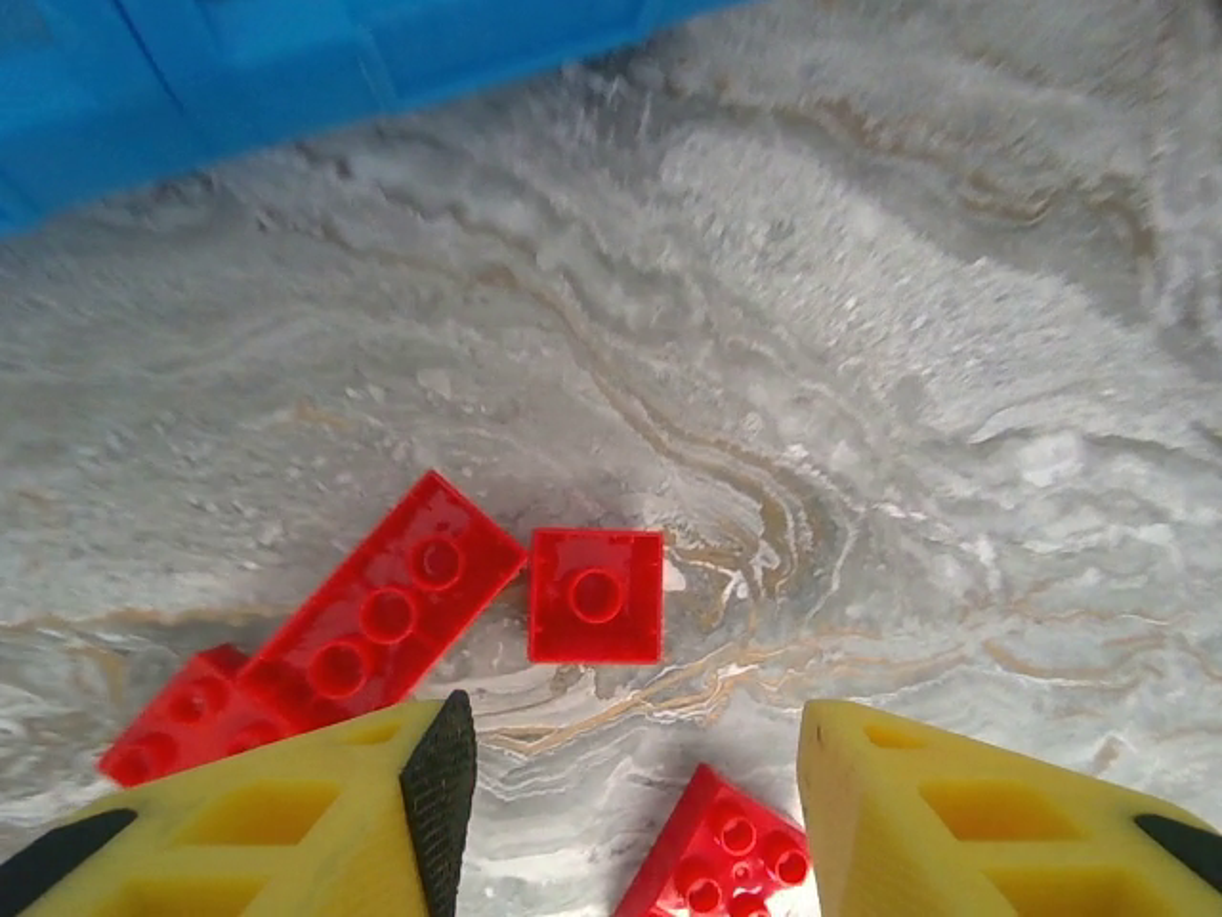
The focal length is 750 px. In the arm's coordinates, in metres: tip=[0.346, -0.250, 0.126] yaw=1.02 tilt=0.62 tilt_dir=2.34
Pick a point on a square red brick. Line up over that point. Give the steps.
Square red brick: at (596, 598)
Spot straight below the gripper: (568, 665)
Gap right in the picture: about 0.007 m
Gap up in the picture: about 0.015 m
Picture right, in the arm's axes = (cos(yaw), sin(yaw)) = (cos(1.02), sin(1.02)) = (0.523, 0.852)
Picture up, in the arm's axes = (-sin(yaw), cos(yaw)) = (-0.852, 0.523)
Move = gap right * picture right + gap up * picture up = 0.007 * (0.523, 0.852) + 0.015 * (-0.852, 0.523) = (-0.009, 0.014) m
Goal = tip + move = (0.346, -0.250) + (-0.009, 0.014) = (0.337, -0.236) m
Distance to move = sqrt((-0.009)^2 + 0.014^2) = 0.017 m
Lined up before the move (within 0.02 m)? 0.017 < 0.02, so yes
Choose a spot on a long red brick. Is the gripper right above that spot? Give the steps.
Long red brick: at (384, 612)
Spot straight below the gripper: (568, 665)
Gap right in the picture: about -0.043 m
Gap up in the picture: about 0.012 m
Picture right, in the arm's axes = (cos(yaw), sin(yaw)) = (cos(1.02), sin(1.02)) = (0.523, 0.852)
Picture up, in the arm's axes = (-sin(yaw), cos(yaw)) = (-0.852, 0.523)
Move = gap right * picture right + gap up * picture up = -0.043 * (0.523, 0.852) + 0.012 * (-0.852, 0.523) = (-0.033, -0.030) m
Goal = tip + move = (0.346, -0.250) + (-0.033, -0.030) = (0.313, -0.280) m
Distance to move = sqrt((-0.033)^2 + (-0.030)^2) = 0.045 m
Lined up (within 0.02 m)? 0.045 >= 0.02, so no
